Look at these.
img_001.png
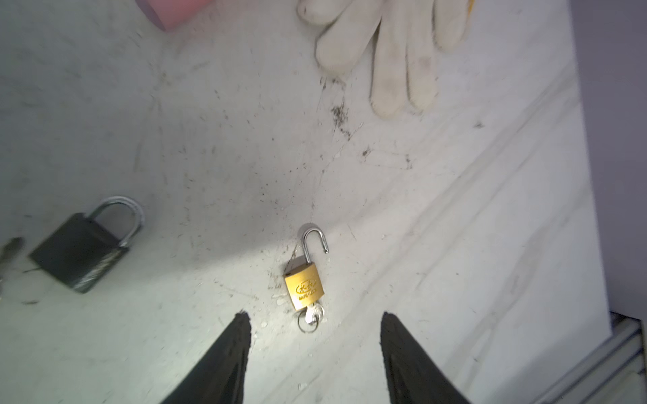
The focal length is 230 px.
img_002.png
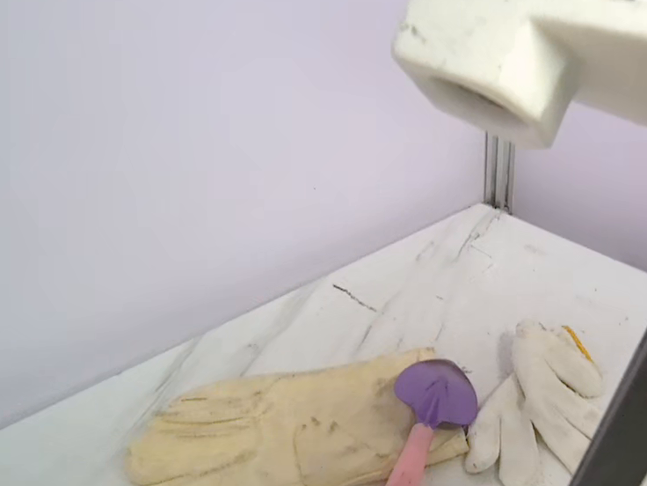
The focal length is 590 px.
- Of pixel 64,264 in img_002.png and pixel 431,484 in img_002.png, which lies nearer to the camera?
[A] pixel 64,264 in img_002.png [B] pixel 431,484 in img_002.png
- B
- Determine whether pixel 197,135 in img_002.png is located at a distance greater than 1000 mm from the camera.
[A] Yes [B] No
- B
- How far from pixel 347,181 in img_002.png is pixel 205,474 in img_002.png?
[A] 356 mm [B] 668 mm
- A
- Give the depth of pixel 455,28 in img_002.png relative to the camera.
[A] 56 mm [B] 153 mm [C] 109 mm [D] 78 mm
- C
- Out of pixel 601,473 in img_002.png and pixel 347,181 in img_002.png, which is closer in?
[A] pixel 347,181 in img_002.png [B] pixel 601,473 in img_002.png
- B
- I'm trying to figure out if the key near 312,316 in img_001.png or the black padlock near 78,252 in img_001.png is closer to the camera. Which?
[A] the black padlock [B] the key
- A
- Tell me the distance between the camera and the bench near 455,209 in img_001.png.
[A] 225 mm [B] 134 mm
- A
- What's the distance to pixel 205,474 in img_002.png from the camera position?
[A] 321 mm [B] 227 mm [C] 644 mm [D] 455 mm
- D
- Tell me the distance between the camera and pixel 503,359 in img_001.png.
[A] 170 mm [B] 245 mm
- B
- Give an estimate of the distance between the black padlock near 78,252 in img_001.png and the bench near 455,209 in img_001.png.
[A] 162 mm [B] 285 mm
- B
